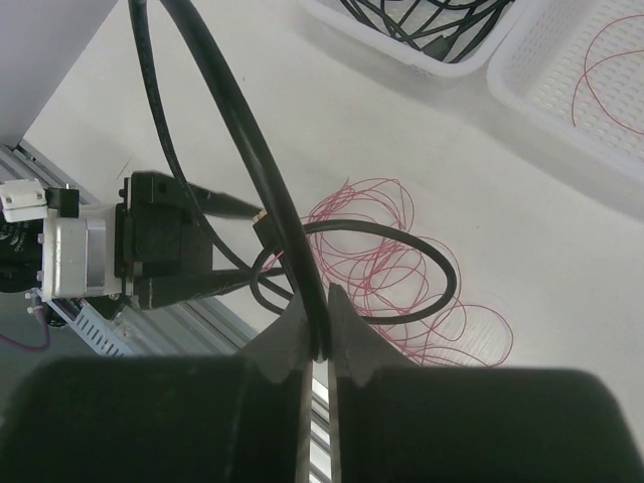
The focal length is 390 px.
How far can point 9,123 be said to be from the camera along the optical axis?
2.266 feet

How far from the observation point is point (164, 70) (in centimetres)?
60.8

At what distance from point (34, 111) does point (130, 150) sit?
271 millimetres

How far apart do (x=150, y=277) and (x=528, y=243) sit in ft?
1.34

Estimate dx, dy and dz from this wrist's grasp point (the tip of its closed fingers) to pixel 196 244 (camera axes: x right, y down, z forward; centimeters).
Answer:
(-10.3, -1.6, 16.2)

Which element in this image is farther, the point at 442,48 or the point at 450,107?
the point at 450,107

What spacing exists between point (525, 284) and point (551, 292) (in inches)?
1.13

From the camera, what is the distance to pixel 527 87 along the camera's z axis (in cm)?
47.4

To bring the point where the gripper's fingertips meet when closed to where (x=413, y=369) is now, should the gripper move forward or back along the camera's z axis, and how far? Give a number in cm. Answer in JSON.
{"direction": "back", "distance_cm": 11.5}

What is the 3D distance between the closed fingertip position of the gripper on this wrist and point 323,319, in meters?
0.04

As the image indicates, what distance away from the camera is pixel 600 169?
1.501ft

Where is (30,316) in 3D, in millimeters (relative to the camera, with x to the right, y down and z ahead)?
(-450, 113, 588)

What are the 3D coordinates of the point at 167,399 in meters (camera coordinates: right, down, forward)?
(-0.013, 0.013, 0.032)

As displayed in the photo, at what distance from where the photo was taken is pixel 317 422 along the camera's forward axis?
0.47 m

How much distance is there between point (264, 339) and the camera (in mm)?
89

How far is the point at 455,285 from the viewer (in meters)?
0.47

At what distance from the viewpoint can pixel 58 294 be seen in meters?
0.20

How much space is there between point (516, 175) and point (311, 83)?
0.978 ft

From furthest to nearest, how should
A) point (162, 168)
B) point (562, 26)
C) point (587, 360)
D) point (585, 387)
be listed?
point (162, 168), point (562, 26), point (587, 360), point (585, 387)

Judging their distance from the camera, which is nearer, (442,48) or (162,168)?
(442,48)

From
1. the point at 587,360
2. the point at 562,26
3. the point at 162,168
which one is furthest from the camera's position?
the point at 162,168

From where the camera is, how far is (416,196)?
49.9cm

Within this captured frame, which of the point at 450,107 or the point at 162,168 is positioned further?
the point at 162,168

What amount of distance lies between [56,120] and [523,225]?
72.3 cm

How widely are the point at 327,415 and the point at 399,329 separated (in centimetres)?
13.5

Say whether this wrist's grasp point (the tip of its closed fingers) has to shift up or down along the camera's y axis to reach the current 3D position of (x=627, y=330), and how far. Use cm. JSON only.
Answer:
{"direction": "down", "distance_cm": 7.9}

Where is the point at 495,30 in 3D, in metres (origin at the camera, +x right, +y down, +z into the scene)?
(0.170, -0.214, 0.403)
